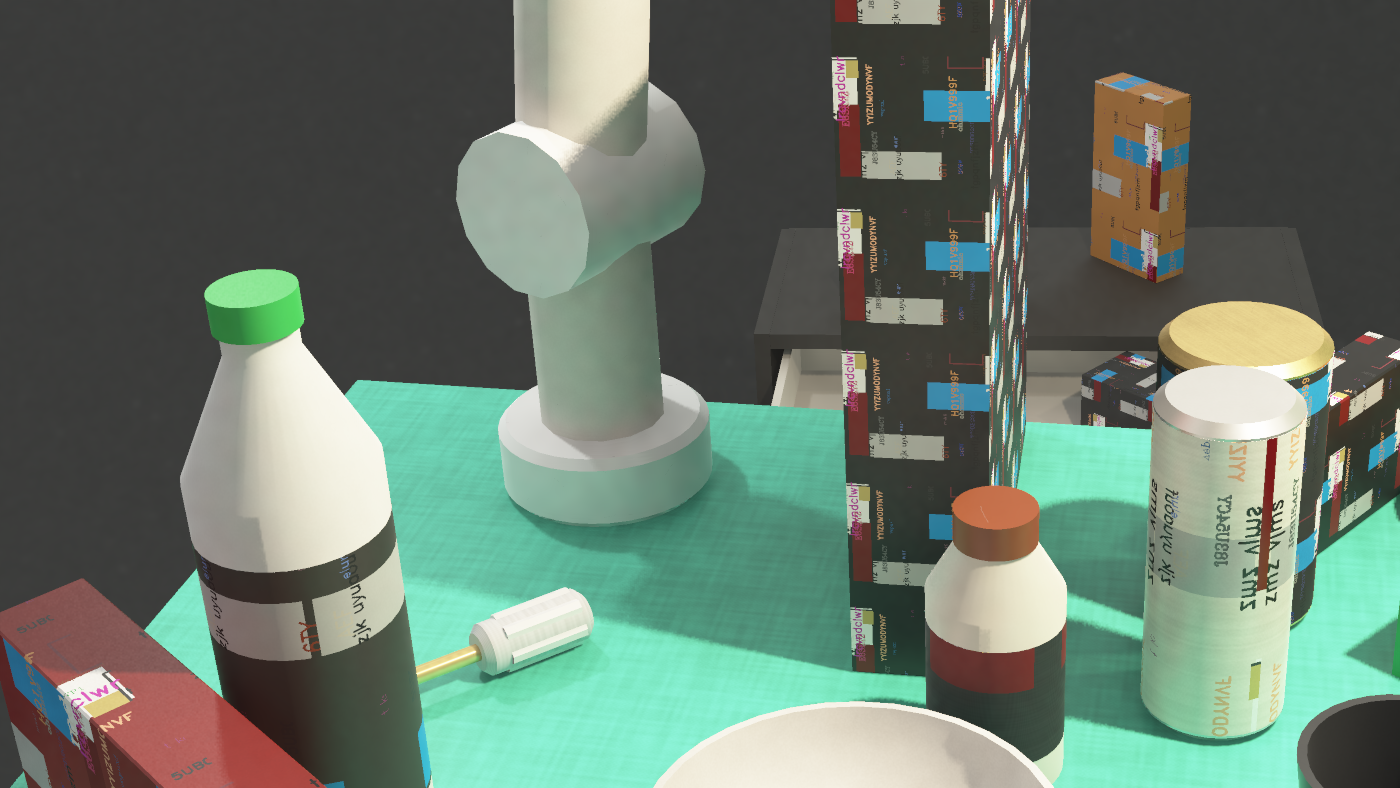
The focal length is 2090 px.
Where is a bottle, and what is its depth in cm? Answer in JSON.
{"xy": [999, 626], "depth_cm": 72.1}
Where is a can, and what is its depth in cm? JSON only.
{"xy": [1221, 549], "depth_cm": 73.7}
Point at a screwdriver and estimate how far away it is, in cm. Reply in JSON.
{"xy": [520, 636], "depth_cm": 83.8}
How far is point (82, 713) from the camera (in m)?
0.687
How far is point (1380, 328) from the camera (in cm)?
308.7
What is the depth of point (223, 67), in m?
4.550
